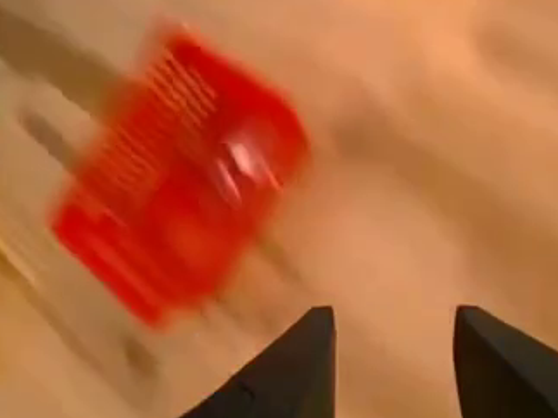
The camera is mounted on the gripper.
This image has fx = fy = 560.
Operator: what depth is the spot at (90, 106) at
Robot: 45.1 cm
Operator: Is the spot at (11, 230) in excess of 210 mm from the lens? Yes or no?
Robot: yes
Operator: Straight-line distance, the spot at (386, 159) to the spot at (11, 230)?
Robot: 31.0 cm
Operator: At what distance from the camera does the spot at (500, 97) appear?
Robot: 30.8 cm
